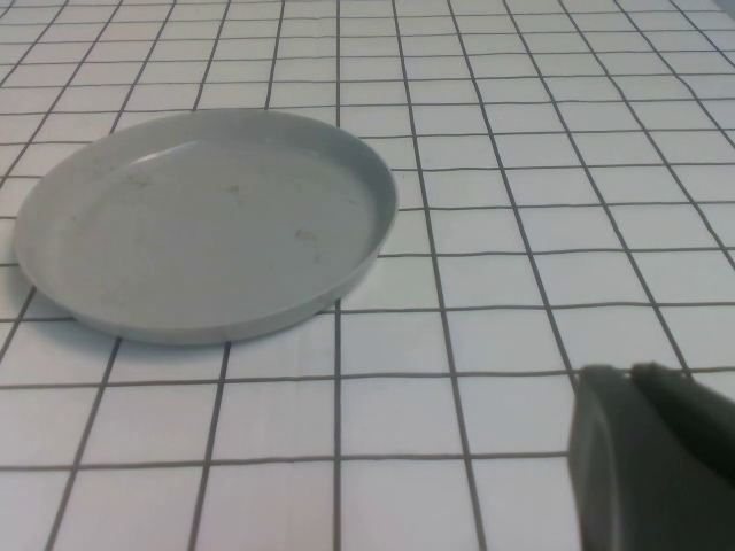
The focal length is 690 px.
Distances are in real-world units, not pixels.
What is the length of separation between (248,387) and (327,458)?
0.05 meters

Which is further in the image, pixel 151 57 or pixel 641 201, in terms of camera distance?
pixel 151 57

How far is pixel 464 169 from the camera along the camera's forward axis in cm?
42.4

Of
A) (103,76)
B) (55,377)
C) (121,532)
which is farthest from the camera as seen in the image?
(103,76)

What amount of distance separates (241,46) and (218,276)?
0.29m

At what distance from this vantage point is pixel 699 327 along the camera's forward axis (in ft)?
1.05

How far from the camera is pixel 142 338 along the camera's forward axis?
0.30 metres

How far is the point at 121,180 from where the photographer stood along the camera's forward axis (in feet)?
1.34

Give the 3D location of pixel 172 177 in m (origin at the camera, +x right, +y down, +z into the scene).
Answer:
(-0.114, -0.067, 0.413)

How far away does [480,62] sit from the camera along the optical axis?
537 millimetres

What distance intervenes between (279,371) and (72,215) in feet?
0.54

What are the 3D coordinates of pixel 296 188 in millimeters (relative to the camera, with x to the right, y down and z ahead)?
(-40, -59, 404)

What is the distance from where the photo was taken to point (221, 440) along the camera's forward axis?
27.6 cm

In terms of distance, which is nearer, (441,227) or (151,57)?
(441,227)

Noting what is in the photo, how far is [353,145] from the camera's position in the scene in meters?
0.41

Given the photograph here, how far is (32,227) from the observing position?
0.36 meters

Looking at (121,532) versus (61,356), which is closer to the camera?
(121,532)

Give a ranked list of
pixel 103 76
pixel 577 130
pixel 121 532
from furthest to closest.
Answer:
pixel 103 76 > pixel 577 130 > pixel 121 532

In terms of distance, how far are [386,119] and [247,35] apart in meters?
0.18

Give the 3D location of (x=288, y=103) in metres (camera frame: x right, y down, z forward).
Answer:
(-0.054, -0.131, 0.490)

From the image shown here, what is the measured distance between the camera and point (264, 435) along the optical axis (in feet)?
0.91

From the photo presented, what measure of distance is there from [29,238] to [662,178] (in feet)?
1.15
